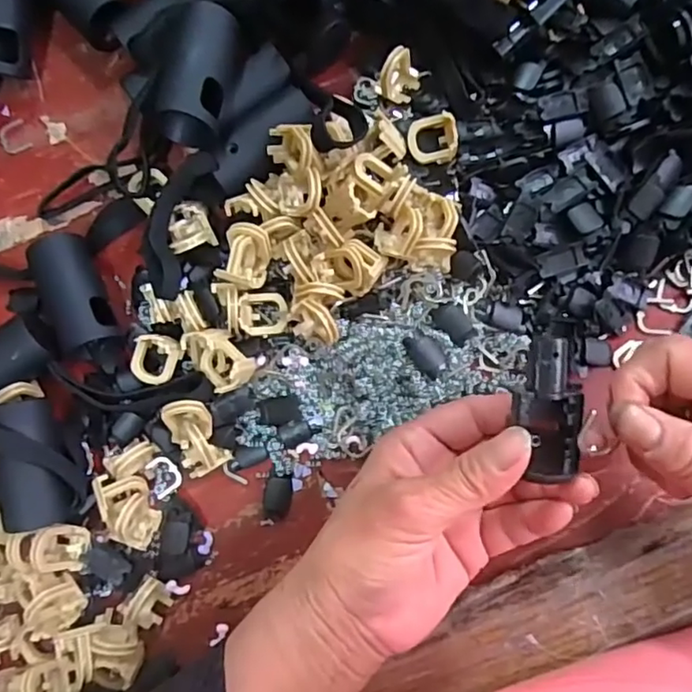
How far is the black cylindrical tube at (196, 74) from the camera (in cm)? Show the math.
Opposite edges: (219, 4), (175, 143)
Actual size: about 7.1 cm
Apparent size = sqrt((219 - 175)^2 + (143 - 4)^2) = 146 px
Focal length: about 580 px
Distance from the camera = focal length * actual size / apparent size = 580 * 7.1 / 146 = 28.2 cm
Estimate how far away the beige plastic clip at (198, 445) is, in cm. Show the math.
Opposite edges: (177, 401), (212, 471)
Actual size: about 3.9 cm
Apparent size = sqrt((212 - 177)^2 + (471 - 401)^2) = 78 px
Distance from the camera = focal length * actual size / apparent size = 580 * 3.9 / 78 = 29.0 cm
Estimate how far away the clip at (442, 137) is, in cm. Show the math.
Opposite edges: (441, 112), (441, 165)
Actual size: about 2.6 cm
Apparent size = 165 - 112 = 53 px
Distance from the camera = focal length * actual size / apparent size = 580 * 2.6 / 53 = 28.5 cm
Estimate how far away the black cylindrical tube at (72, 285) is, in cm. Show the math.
Opposite edges: (50, 233), (88, 345)
Actual size: about 6.2 cm
Apparent size = sqrt((88 - 50)^2 + (345 - 233)^2) = 118 px
Distance from the camera = focal length * actual size / apparent size = 580 * 6.2 / 118 = 30.5 cm
